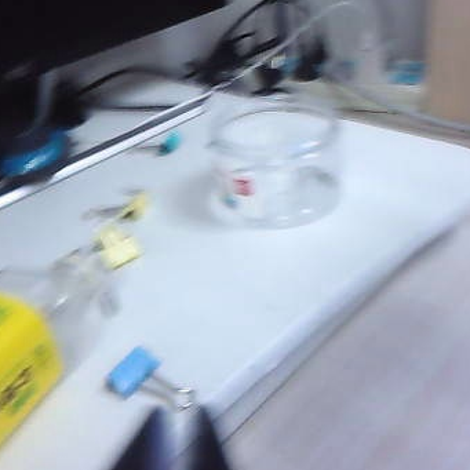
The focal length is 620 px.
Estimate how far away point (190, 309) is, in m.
0.390
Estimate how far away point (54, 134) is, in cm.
56.4
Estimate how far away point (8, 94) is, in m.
0.651
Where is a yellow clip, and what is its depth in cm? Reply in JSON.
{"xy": [117, 247], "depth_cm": 45.1}
